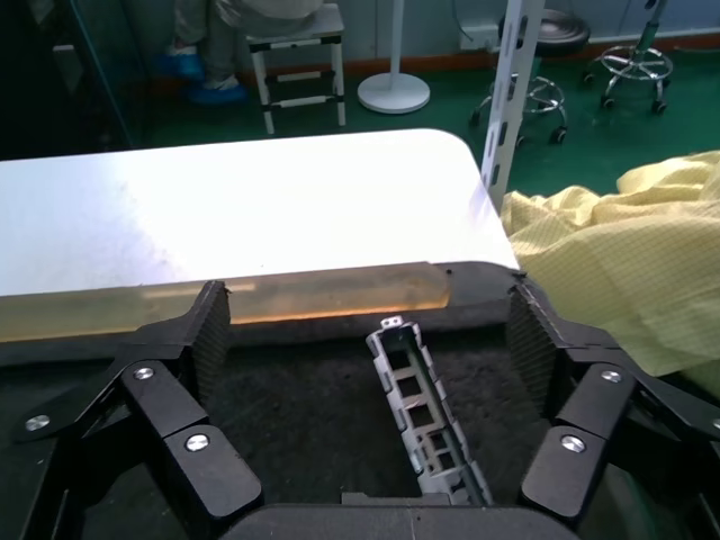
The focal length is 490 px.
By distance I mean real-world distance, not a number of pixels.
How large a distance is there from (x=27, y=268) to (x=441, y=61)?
7.520 ft

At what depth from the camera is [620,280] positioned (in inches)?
16.30

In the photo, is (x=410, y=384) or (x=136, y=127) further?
(x=136, y=127)

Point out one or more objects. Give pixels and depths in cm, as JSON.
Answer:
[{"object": "black container", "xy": [290, 404], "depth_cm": 31.3}]

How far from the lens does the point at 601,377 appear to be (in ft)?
0.346

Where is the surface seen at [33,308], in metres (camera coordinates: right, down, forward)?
(-0.256, 0.030, 0.372)

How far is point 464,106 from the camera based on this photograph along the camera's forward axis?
85.92 inches

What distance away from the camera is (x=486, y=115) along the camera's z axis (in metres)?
2.104

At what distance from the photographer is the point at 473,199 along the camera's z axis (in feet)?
1.623

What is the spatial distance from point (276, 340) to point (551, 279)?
0.259m

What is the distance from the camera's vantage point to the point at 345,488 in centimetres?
27.8

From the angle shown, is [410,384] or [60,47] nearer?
[410,384]

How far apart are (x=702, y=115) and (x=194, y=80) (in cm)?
220.4

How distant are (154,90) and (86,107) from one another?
0.618m

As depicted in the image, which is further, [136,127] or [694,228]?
[136,127]

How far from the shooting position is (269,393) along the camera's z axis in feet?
1.042

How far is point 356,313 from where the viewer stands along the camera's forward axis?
14.07 inches

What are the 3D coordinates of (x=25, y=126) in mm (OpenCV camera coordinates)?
(-1125, -482, 1599)
